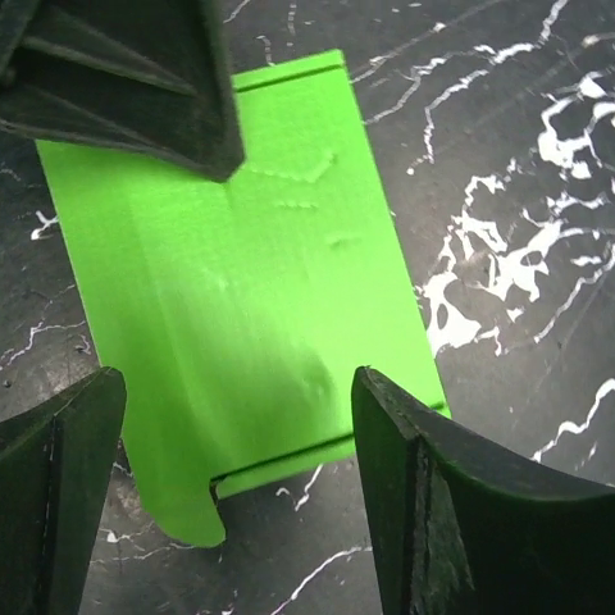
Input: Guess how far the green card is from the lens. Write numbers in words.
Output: Seven inches
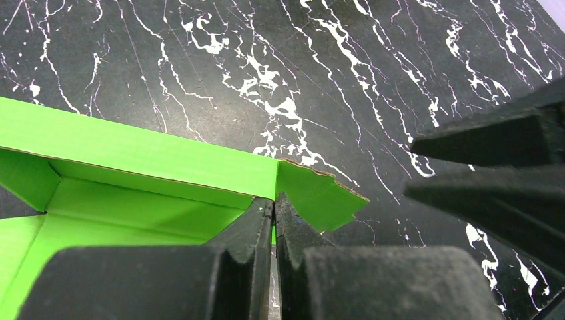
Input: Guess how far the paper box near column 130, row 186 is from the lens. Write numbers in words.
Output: Seven inches
